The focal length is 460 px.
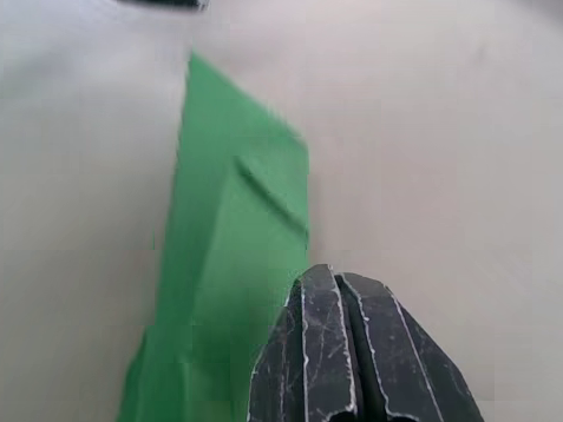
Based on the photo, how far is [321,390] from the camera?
0.059 m

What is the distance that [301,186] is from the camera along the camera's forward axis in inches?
6.22

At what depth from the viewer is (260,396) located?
6.3 cm

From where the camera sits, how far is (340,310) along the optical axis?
0.073 metres

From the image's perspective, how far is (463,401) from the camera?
0.060 m

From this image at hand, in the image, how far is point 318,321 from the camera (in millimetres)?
70

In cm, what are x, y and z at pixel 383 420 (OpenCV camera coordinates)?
(1.3, 2.7, 5.7)

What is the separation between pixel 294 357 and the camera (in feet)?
0.214

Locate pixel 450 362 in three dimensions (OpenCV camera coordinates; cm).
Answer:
(2.5, 2.2, 6.6)

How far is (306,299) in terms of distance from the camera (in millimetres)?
76

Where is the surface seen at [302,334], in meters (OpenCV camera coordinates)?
(0.003, 0.018, 0.068)

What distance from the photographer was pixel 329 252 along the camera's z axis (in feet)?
0.507

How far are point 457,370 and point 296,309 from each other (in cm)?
2.6
